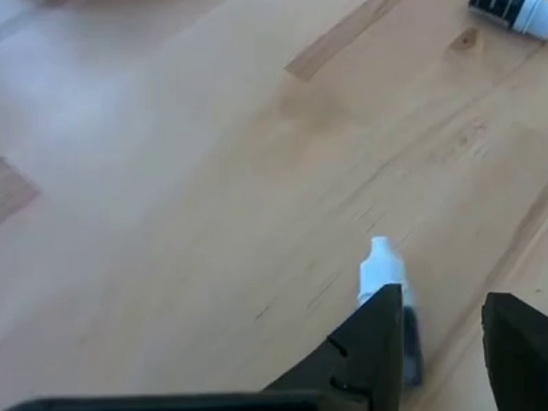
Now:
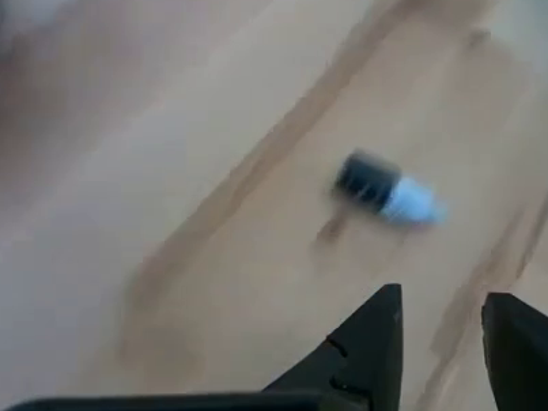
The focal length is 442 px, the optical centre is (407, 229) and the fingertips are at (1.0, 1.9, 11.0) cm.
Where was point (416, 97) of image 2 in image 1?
out of view
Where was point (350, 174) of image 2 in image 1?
out of view
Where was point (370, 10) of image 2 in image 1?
out of view
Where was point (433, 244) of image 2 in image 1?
out of view
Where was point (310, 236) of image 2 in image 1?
[443, 45]
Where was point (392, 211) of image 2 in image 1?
[521, 26]
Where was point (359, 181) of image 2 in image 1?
out of view
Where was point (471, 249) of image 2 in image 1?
out of view
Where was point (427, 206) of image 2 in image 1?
out of view
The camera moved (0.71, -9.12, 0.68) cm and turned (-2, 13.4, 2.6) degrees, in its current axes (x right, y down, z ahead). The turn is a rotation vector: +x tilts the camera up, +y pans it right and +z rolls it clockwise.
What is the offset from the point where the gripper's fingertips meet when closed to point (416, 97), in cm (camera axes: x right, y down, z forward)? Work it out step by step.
In image 1: out of view, so can't triangulate
Estimated depth ≈ 22.6 cm
Right of the camera = (x - centre x) · depth / focal length = (416 - 407) · 22.6 / 442 = 0.5 cm
Down from the camera = (y - centre y) · depth / focal length = (97 - 229) · 22.6 / 442 = -6.7 cm
Offset = (right, down, depth) - fingertips = (0.5, -6.7, 22.6) - (1.0, 1.9, 11.0) = (-0.5, -8.6, 11.6) cm
If I closed now, would that point be between the fingertips? no
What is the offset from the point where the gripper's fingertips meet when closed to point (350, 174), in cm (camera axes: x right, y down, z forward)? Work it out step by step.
In image 1: out of view, so can't triangulate
Estimated depth ≈ 18.3 cm
Right of the camera = (x - centre x) · depth / focal length = (350 - 407) · 18.3 / 442 = -2.4 cm
Down from the camera = (y - centre y) · depth / focal length = (174 - 229) · 18.3 / 442 = -2.3 cm
Offset = (right, down, depth) - fingertips = (-2.4, -2.3, 18.3) - (1.0, 1.9, 11.0) = (-3.4, -4.2, 7.3) cm
If I closed now, would that point be between the fingertips? no
